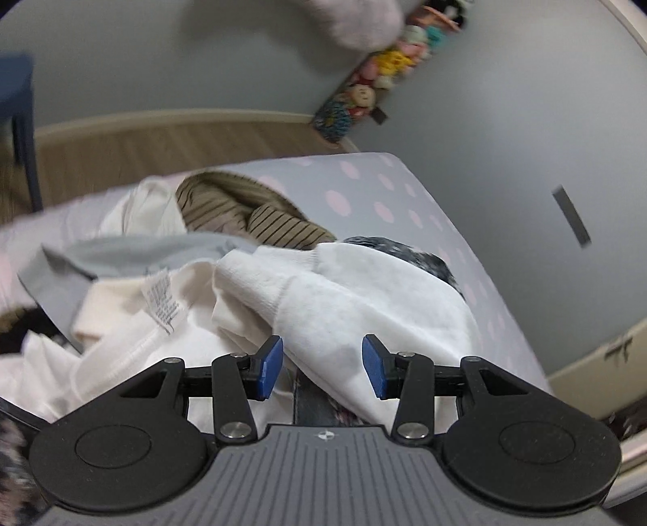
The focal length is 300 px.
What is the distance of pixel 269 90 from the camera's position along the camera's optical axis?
1285 millimetres

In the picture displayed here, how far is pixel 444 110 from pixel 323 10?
3.531 ft

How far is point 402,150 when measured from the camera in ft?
6.099

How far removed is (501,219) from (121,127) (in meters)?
2.065

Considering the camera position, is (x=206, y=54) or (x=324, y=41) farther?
(x=324, y=41)

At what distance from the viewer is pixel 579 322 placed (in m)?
1.521

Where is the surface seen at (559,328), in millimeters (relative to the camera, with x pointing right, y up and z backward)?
(1642, -431, -1613)

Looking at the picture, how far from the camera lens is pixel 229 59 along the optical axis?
91.4cm

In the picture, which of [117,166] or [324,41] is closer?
[117,166]

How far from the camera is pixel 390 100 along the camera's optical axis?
177.5 cm

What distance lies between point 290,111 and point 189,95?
0.786 meters

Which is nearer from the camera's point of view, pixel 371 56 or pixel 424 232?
pixel 424 232

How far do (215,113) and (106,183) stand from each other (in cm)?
61.9

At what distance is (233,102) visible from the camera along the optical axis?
118.0cm

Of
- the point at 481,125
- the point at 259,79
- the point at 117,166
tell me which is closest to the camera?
the point at 117,166

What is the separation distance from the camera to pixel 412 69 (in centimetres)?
159.1

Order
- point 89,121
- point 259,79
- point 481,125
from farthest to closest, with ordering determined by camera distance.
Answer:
point 481,125
point 259,79
point 89,121

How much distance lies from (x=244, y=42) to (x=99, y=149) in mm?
690

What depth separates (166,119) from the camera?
1.001 metres

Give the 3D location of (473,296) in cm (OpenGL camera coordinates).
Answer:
(51.6, -10.3, -96.3)

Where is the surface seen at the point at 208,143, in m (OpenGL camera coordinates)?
(-0.556, 0.584, -1.258)

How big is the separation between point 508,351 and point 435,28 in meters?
1.734

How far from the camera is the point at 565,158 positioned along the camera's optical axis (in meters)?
1.292
